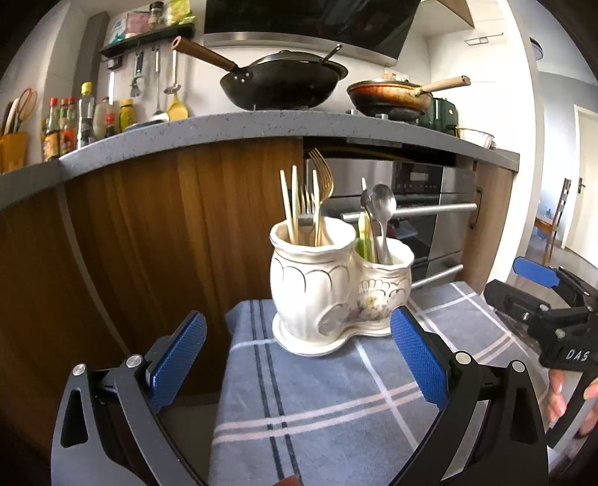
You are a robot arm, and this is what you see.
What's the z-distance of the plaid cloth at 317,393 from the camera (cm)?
21.5
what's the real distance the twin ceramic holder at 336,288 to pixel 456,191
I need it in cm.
58.6
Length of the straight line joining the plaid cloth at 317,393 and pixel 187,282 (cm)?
31.4
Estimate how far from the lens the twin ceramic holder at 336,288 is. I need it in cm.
21.0
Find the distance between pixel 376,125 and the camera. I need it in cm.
36.7
